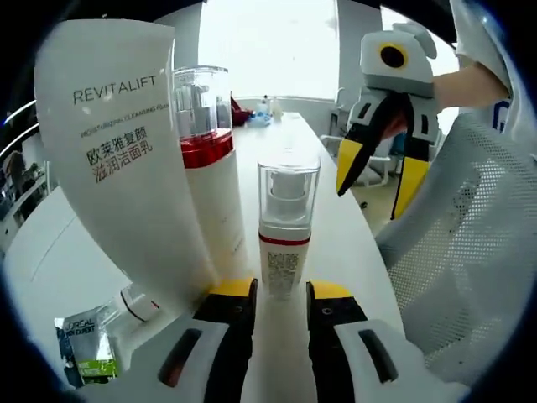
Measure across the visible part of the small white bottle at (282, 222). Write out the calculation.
Actual size ≈ 2.6 cm
Edge pixels: (259, 222), (310, 222)
Size in the image = 310 - 259 = 51 px
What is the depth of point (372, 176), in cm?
116.7
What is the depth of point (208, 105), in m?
0.08
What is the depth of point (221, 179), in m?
0.09
